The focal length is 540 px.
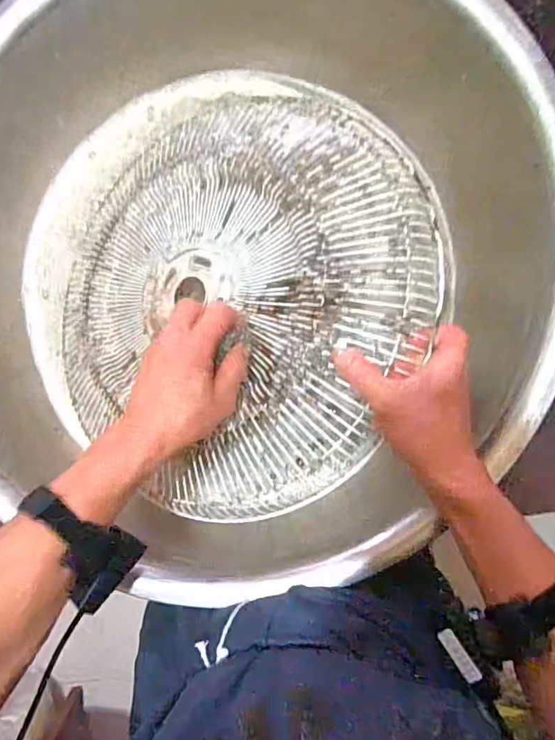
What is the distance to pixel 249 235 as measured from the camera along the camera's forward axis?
51.3 cm

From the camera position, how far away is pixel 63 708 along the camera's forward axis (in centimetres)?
45.5

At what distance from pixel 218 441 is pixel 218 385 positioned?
6.9cm

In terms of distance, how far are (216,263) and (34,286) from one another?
0.859 ft

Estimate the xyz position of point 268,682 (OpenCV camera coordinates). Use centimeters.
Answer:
(-0.8, 24.0, 39.4)

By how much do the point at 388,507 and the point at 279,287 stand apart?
0.918ft

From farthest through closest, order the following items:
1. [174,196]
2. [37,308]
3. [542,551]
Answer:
1. [37,308]
2. [174,196]
3. [542,551]

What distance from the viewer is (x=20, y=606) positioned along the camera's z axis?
327 millimetres

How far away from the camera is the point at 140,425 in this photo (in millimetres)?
414

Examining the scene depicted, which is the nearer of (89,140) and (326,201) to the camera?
(326,201)

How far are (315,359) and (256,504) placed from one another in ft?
0.483

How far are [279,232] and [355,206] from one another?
6.9 centimetres

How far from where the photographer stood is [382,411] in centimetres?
43.8

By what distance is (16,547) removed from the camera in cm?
34.4

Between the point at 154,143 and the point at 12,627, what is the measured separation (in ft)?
1.626

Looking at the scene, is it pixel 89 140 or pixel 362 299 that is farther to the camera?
pixel 89 140

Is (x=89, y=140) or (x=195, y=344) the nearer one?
(x=195, y=344)

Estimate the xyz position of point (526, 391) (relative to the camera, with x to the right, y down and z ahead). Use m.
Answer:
(0.206, 0.021, 0.480)

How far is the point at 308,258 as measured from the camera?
48.1 cm

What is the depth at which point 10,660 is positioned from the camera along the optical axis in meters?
0.318

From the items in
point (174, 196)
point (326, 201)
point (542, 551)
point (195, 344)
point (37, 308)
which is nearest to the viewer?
point (542, 551)

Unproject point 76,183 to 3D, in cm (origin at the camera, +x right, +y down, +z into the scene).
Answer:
(-23.9, -21.8, 63.9)

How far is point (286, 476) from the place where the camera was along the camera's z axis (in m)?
0.480
